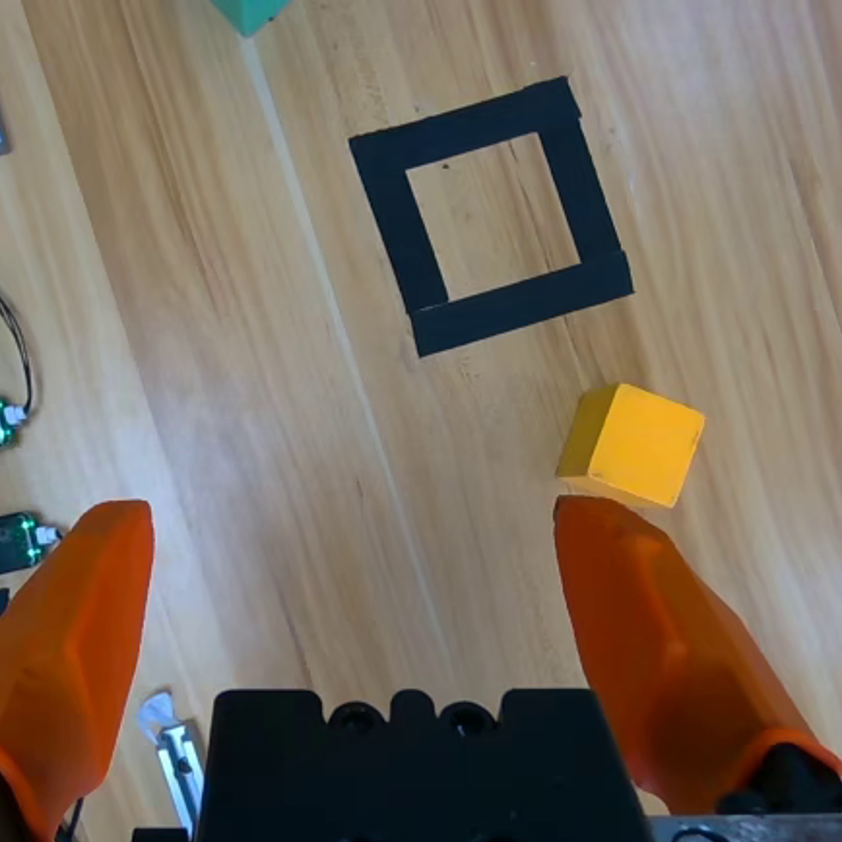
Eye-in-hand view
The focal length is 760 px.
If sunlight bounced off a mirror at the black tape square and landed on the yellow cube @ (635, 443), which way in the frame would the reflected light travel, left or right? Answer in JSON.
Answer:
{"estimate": "right"}
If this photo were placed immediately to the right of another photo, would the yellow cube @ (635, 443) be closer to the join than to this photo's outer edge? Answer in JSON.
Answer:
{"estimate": "no"}
